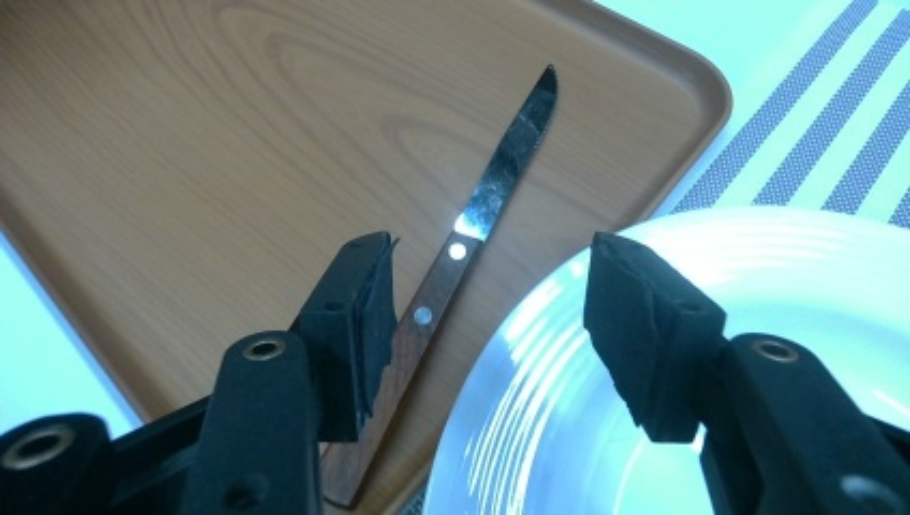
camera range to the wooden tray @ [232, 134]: 21 centimetres.
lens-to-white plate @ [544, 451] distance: 12 centimetres.
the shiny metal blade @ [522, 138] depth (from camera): 20 centimetres.
